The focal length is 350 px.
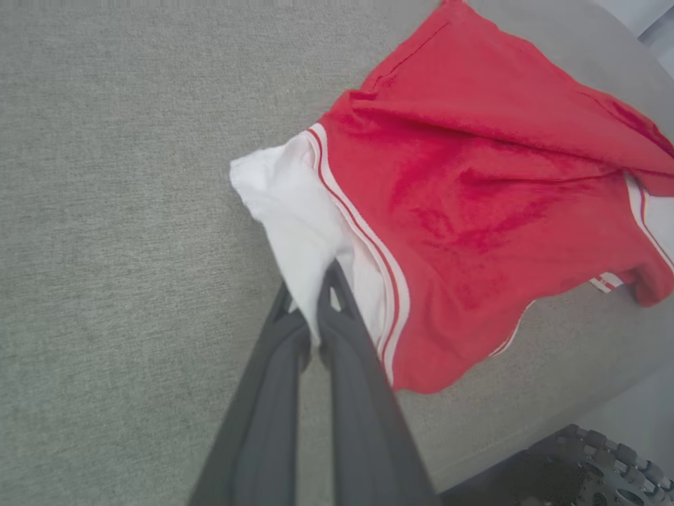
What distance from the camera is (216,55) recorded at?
23.0cm

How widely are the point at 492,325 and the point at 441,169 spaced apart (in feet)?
0.356

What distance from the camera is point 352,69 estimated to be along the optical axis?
262mm

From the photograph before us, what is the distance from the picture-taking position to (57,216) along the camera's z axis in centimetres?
16.5

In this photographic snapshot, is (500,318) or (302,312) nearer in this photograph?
(302,312)

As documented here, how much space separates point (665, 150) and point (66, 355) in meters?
0.492

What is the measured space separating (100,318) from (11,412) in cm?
5.1

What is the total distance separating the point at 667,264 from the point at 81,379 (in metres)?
0.415

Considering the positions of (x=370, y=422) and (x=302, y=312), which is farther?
(x=302, y=312)

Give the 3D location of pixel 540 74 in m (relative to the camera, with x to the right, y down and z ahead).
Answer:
(0.193, -0.168, 0.317)

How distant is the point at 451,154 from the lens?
24.7cm

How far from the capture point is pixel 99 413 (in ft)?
0.491

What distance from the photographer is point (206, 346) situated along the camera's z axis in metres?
0.171

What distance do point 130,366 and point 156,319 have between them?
0.078 ft

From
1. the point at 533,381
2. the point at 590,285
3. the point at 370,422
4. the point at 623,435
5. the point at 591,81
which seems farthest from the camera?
the point at 623,435

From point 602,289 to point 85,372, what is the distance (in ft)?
1.141

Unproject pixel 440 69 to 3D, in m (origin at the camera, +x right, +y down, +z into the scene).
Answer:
(0.086, -0.153, 0.281)

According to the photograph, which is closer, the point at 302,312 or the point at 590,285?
the point at 302,312

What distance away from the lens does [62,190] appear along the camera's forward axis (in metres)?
0.170

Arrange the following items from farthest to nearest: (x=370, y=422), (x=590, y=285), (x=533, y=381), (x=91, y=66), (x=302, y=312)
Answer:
(x=590, y=285), (x=533, y=381), (x=91, y=66), (x=302, y=312), (x=370, y=422)

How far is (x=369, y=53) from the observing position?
276 mm

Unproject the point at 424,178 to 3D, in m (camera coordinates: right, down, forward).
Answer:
(0.060, -0.051, 0.236)

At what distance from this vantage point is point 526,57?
1.052 ft
